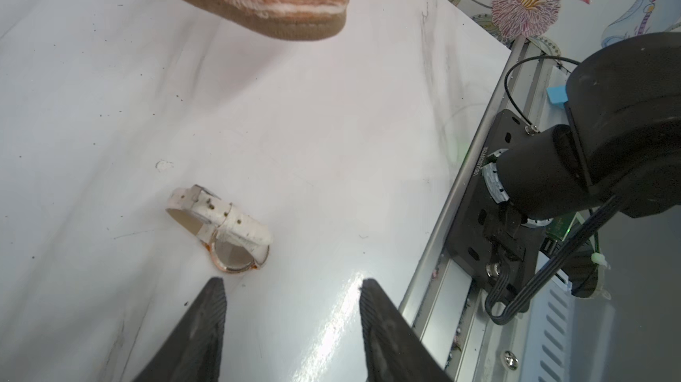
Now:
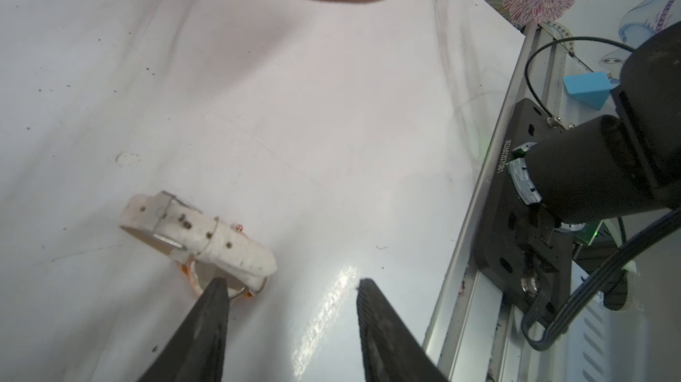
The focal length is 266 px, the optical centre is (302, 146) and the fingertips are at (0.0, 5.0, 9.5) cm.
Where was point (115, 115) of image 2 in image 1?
[154, 132]
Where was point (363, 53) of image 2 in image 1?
[352, 72]
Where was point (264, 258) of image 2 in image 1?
[264, 232]
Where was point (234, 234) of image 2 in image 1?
[242, 214]
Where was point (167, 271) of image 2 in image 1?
[195, 247]
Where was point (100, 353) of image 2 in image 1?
[148, 307]
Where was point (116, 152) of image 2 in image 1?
[156, 160]
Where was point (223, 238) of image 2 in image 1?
[235, 217]
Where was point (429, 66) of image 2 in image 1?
[414, 83]
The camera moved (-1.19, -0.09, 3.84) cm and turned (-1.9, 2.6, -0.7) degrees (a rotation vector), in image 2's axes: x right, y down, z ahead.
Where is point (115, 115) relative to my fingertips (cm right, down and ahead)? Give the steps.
Match in image 1: (154, 132)
Lens distortion: small
Without the rotation = (154, 132) rotated by (1.9, -2.6, 0.7) degrees = (138, 121)
Disparity in x = 138 - 115 = 23 px
Pixels from centre = 138 - 302 = -164 px
Depth = (focal length * move right - pixels from centre * move ahead) / disparity = (266 * (-1.19) - (-164) * 3.84) / 23 = (-316.54 - (-629.76)) / 23 = 313.22 / 23 = 13.6 cm
Right of the camera = (x - centre x) * depth / focal length = (115 - 302) * 13.6 / 266 = -9.6 cm
Down from the camera = (y - centre y) * depth / focal length = (115 - 146) * 13.6 / 266 = -1.6 cm
From the fingertips = (right, down, depth) - fingertips = (-9.6, -1.6, 13.6) - (0.0, 5.0, 9.5) = (-9.6, -6.6, 4.1) cm
Is that point where the fingertips would close? no
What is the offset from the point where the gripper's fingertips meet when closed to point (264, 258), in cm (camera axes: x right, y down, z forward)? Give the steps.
Match in image 1: (264, 232)
Lens distortion: small
Without the rotation = (264, 232) rotated by (1.9, -2.6, 0.7) degrees = (251, 222)
Disparity in y = 222 - 258 = -36 px
Pixels from centre = 222 - 146 = 76 px
Depth = (focal length * move down - pixels from centre * move ahead) / disparity = (266 * (-0.09) - 76 * 3.84) / (-36) = (-23.94 - 291.84) / (-36) = -315.78 / (-36) = 8.8 cm
Right of the camera ~ -1.3 cm
Down from the camera ~ 3.5 cm
From the fingertips = (right, down, depth) - fingertips = (-1.3, 3.5, 8.8) - (0.0, 5.0, 9.5) = (-1.3, -1.5, -0.7) cm
Is that point where the fingertips would close? maybe
